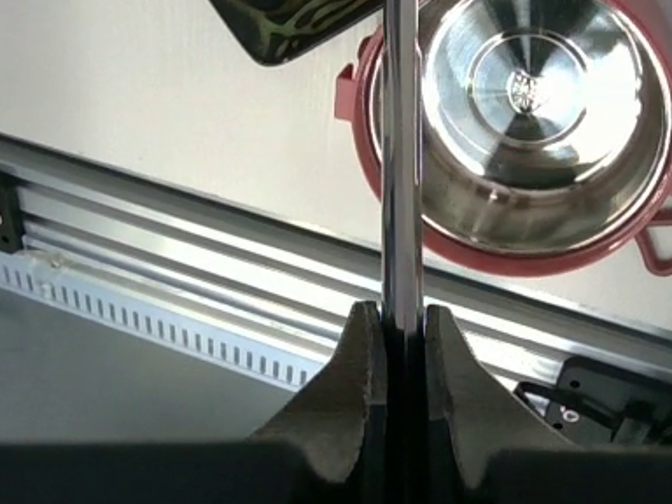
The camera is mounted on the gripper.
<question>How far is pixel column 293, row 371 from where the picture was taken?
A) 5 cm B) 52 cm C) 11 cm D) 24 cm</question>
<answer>B</answer>
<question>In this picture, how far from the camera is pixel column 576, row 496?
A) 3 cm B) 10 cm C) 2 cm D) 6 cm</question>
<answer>A</answer>
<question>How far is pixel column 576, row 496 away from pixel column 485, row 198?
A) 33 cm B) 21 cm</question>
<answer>A</answer>
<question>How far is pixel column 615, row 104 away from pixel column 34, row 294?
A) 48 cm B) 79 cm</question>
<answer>A</answer>
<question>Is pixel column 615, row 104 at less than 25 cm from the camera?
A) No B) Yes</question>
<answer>A</answer>
